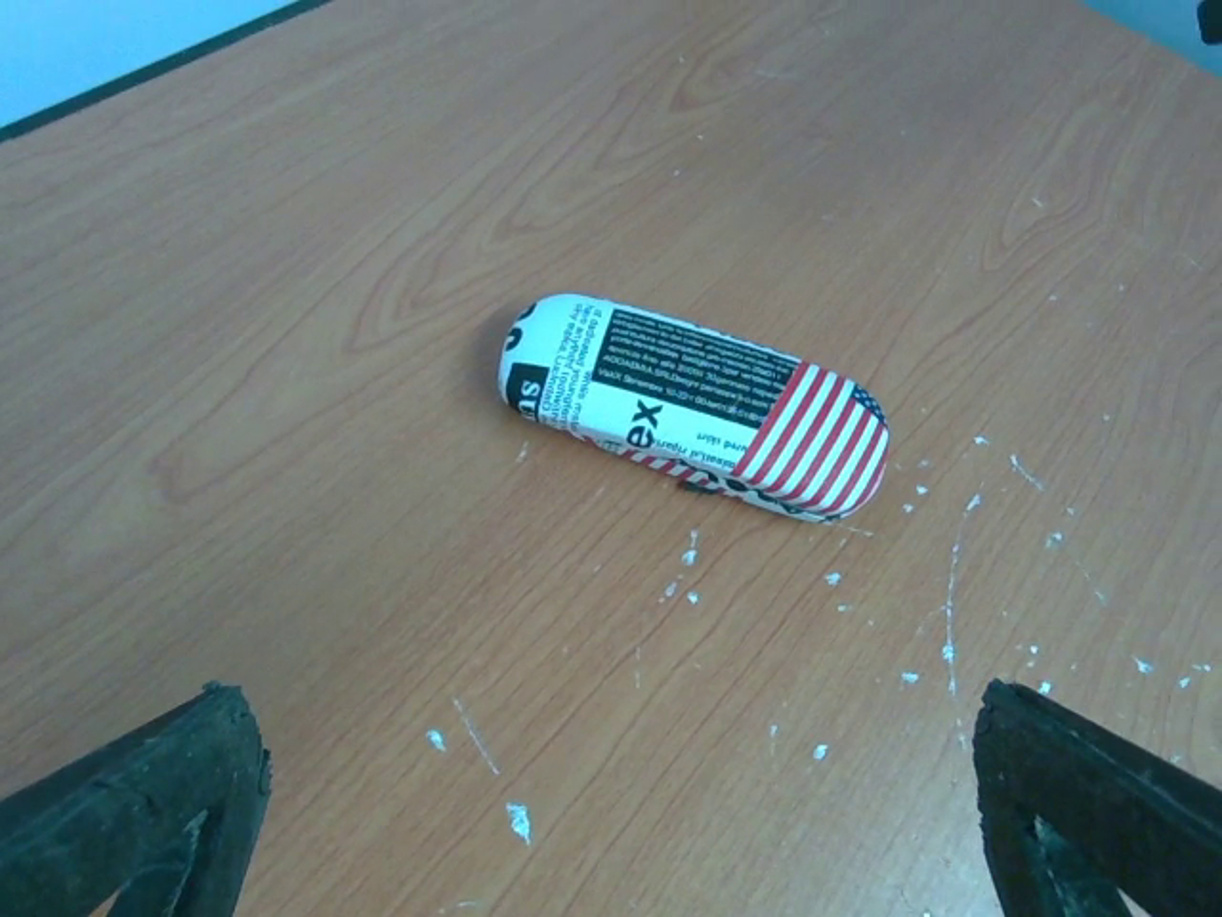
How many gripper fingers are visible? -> Two gripper fingers are visible.
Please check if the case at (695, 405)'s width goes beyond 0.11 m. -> No
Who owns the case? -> Can't tell from the photo.
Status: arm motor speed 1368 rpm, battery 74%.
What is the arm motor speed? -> The arm motor speed is 1368 rpm.
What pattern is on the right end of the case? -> Red and white flag-like stripes
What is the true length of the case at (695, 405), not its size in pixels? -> 0.160 m
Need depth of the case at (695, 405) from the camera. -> 0.287 m
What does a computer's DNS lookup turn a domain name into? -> An IP address
